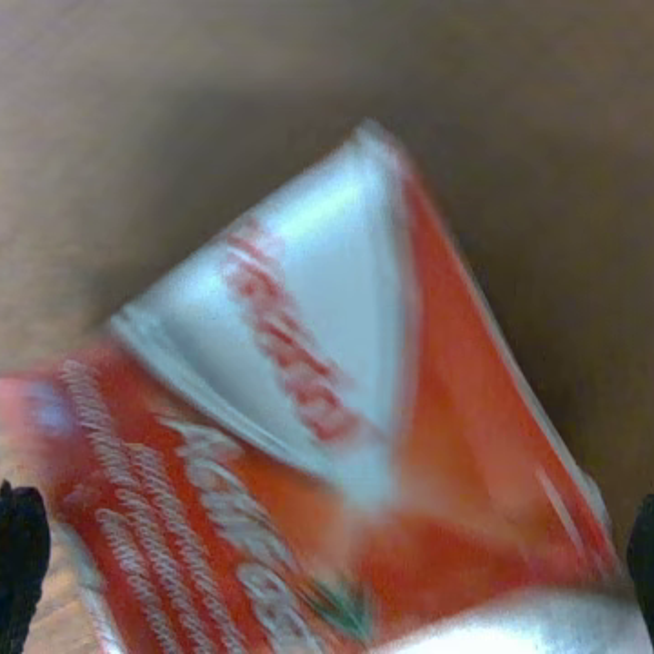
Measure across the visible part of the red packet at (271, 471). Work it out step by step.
Real size ≈ 7.6 cm
Edges: (82, 579), (502, 341)
Size in the image = √((502 - 82)² + (579 - 341)²) = 483 px
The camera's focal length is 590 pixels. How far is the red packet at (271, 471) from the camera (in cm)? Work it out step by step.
Distance from the camera = focal length × real size / size in the image = 590 × 7.6 / 483 = 9.3 cm
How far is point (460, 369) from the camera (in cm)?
8.2
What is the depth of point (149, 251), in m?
0.133
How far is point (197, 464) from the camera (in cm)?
9.0
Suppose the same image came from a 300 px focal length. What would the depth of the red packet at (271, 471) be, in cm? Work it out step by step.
Distance from the camera = focal length × real size / size in the image = 300 × 7.6 / 483 = 4.7 cm
